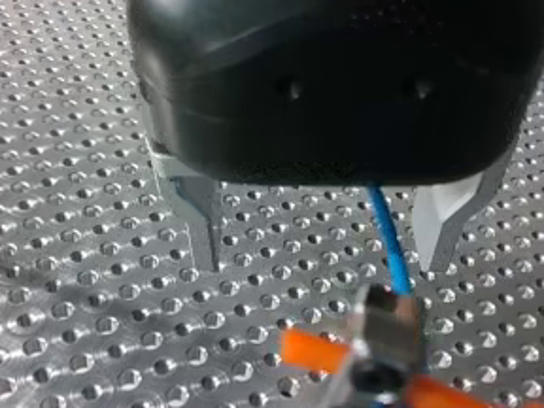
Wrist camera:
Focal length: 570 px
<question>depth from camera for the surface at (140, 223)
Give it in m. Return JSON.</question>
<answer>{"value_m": 0.289}</answer>
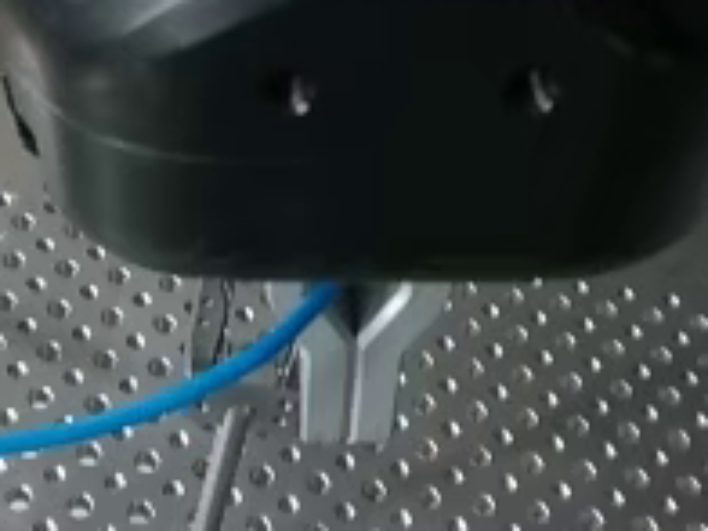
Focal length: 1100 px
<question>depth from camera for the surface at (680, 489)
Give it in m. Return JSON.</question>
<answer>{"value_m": 0.417}</answer>
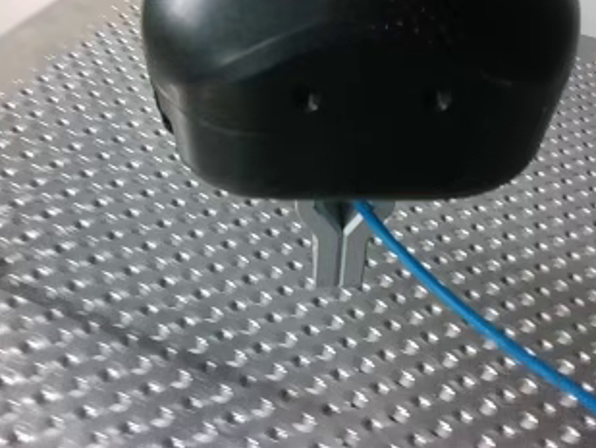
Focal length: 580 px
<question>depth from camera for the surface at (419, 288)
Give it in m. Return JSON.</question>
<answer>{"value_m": 0.336}</answer>
